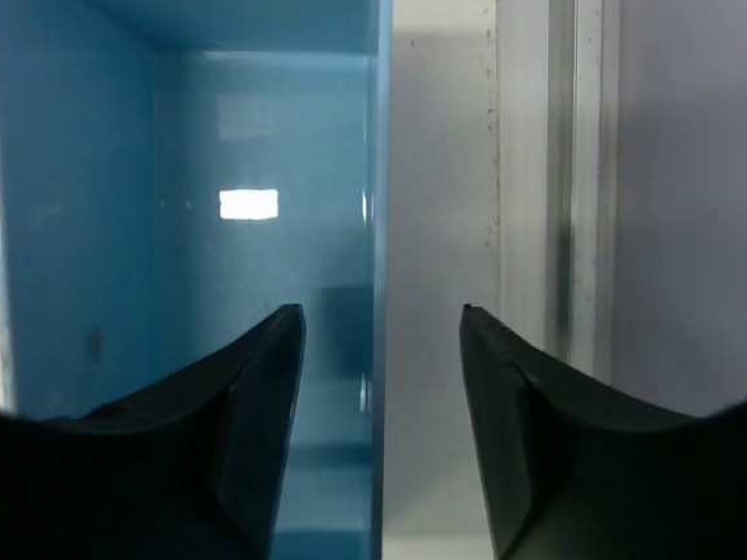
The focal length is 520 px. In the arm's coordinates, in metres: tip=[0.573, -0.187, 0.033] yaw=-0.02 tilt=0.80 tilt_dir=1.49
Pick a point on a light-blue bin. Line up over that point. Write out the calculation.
Light-blue bin: pixel (188, 84)
Where the gripper would land: (376, 304)
Error right in the picture: about -0.058 m
Error up in the picture: about 0.070 m
Picture right, in the arm's axes = (cos(yaw), sin(yaw)) = (cos(-0.02), sin(-0.02)) = (1.000, -0.020)
Picture up, in the arm's axes = (-sin(yaw), cos(yaw)) = (0.020, 1.000)
Move = error right * picture right + error up * picture up = -0.058 * (1.000, -0.020) + 0.070 * (0.020, 1.000) = (-0.057, 0.071) m
Target = tip + move = (0.573, -0.187) + (-0.057, 0.071) = (0.516, -0.116) m
Length of the move = sqrt((-0.057)^2 + 0.071^2) = 0.091 m
Lined up before the move (within 0.02 m)? 0.091 >= 0.02, so no
